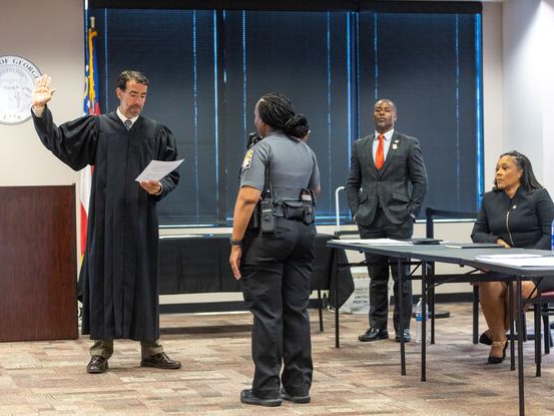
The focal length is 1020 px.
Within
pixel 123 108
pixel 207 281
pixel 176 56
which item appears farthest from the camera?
pixel 176 56

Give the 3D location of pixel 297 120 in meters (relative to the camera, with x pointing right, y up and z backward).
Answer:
(0.09, 0.39, -4.52)

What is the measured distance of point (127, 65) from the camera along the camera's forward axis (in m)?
8.53

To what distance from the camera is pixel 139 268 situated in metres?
5.48

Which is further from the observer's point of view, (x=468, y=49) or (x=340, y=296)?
(x=468, y=49)

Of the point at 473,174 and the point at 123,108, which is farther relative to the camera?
the point at 473,174

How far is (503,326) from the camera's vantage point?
574cm

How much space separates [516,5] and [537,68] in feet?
2.22

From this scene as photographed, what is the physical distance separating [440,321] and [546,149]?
1.85m

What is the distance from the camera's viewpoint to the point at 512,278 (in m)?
4.82

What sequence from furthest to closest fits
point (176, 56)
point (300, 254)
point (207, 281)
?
point (176, 56)
point (207, 281)
point (300, 254)

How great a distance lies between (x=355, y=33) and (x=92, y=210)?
4.21 m

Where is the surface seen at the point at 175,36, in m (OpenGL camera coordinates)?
(-0.86, 1.45, -8.64)

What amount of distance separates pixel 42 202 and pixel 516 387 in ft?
11.3

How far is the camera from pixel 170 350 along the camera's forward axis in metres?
6.40

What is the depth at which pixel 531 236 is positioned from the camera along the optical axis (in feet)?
19.5

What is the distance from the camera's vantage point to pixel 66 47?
8369 mm

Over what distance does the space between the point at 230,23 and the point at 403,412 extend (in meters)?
5.10

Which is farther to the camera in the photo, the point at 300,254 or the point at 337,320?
the point at 337,320

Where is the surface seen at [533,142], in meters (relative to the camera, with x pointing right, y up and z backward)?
(2.19, 0.56, -8.74)

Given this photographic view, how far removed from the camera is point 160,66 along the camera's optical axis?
8.61m

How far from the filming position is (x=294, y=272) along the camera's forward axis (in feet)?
14.9

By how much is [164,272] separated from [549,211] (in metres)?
2.71
